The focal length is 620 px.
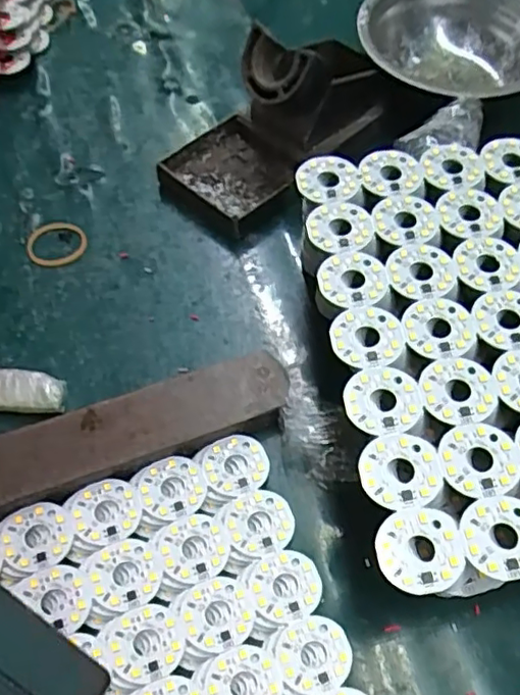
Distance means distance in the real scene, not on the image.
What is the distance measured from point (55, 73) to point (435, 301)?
0.325 metres

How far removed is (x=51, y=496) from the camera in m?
0.277

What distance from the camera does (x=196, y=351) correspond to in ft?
1.097

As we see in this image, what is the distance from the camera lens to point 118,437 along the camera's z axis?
0.948 ft

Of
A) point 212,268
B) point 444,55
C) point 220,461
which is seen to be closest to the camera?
point 220,461

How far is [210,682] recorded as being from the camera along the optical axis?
233 mm

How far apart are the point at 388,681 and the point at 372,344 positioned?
0.142m

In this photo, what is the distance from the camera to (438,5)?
0.455m

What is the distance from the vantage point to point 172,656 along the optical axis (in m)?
0.239

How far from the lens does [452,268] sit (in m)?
0.278

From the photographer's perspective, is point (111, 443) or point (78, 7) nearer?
point (111, 443)

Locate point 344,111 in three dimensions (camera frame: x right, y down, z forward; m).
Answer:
(0.052, -0.139, 0.397)

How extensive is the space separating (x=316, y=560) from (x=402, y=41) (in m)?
0.368

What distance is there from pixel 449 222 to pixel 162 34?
296mm

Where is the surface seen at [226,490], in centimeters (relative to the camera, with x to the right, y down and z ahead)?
(-1.5, 6.7, 28.2)

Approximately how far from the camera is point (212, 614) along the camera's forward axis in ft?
0.819

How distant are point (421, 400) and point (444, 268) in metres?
0.068

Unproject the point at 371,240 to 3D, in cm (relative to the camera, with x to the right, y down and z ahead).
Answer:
(5.2, -4.8, 29.2)

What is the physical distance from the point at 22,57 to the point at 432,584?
421mm

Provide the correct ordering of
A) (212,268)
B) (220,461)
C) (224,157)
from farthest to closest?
1. (224,157)
2. (212,268)
3. (220,461)

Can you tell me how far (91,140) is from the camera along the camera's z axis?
42.5 cm

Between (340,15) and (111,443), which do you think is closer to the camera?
(111,443)

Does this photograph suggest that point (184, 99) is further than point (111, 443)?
Yes
